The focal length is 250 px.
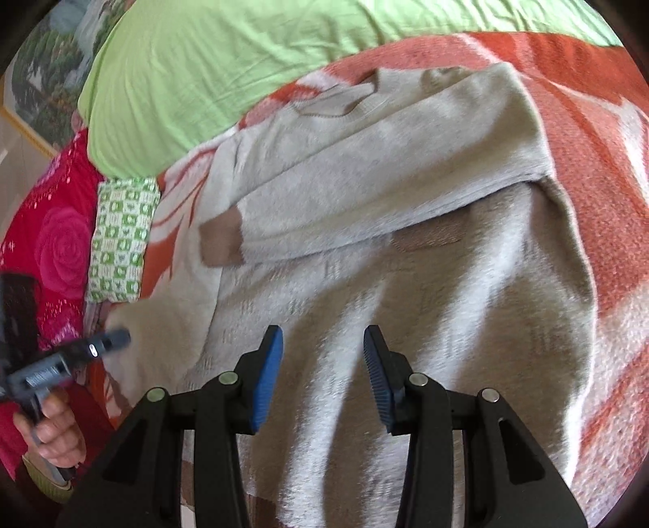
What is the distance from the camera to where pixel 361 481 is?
12.9 centimetres

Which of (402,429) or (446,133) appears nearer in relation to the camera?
(402,429)

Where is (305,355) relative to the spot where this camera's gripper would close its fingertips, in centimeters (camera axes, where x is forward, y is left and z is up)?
(7.6, 1.5, -3.8)

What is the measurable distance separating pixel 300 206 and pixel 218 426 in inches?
9.95

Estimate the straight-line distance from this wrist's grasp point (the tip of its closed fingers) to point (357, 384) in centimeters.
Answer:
7.3

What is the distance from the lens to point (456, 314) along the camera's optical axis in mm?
147

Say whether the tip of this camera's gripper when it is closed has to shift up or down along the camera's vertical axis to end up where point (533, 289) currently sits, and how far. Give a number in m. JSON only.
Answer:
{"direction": "up", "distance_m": 0.022}

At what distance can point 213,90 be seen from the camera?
33.2 centimetres

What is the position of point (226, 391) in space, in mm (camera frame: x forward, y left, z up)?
(70, 31, -40)

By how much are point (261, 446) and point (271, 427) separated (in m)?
0.024

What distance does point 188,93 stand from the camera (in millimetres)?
327

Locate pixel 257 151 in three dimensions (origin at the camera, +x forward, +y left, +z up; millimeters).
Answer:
(344, 98, 178)

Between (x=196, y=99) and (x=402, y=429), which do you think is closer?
(x=402, y=429)

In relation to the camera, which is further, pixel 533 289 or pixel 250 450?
pixel 250 450

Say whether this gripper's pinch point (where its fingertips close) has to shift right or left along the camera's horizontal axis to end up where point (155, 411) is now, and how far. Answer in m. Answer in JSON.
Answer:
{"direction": "left", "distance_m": 0.053}

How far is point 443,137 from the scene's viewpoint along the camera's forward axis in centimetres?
19.0

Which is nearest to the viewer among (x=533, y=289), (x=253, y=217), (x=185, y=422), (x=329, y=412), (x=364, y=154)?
(x=185, y=422)

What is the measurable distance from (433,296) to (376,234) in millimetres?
78

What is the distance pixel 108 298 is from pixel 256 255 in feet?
1.867

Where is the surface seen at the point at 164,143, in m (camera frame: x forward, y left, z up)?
(0.441, 0.366, 0.288)

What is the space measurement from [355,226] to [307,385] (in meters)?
0.146

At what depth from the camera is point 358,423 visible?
0.157 metres

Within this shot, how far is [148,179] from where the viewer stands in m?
0.562

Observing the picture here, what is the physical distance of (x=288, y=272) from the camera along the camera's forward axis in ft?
0.853

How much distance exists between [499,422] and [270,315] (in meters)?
0.226

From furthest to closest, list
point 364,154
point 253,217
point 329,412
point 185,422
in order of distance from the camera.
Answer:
point 253,217 > point 364,154 > point 329,412 > point 185,422

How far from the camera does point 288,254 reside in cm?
26.3
